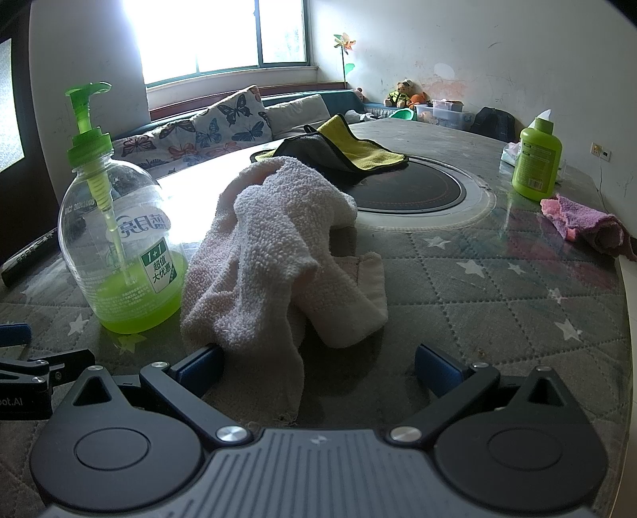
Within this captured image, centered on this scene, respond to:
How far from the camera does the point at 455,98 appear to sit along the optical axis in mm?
1876

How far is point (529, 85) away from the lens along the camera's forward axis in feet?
4.477

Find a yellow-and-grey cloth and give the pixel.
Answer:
(339, 148)

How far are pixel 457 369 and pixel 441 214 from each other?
232 millimetres

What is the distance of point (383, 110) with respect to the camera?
7.275 feet

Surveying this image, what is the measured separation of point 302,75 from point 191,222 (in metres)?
3.101

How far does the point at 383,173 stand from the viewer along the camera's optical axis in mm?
401

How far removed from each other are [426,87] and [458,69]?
1.154 feet

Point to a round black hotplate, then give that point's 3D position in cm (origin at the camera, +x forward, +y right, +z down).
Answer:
(415, 187), at (35.5, 12.3, -11.5)

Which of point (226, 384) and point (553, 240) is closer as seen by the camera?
point (226, 384)

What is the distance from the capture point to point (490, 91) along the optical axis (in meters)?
1.626

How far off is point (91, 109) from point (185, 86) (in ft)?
3.393

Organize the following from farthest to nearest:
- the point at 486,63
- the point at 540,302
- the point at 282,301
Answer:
the point at 486,63
the point at 540,302
the point at 282,301

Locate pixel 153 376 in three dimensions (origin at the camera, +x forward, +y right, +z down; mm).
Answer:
(75, -49, 30)

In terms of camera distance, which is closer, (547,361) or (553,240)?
(547,361)

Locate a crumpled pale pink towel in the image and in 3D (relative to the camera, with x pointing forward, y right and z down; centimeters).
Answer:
(278, 246), at (11.2, -1.5, -1.2)

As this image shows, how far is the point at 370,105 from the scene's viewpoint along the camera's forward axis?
234.0cm

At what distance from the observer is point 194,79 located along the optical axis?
1951mm

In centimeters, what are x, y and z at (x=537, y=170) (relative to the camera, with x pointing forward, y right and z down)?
(29.8, 29.1, -14.2)

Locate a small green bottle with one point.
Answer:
(534, 159)

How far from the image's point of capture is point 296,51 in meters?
2.536

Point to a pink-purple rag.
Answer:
[585,223]
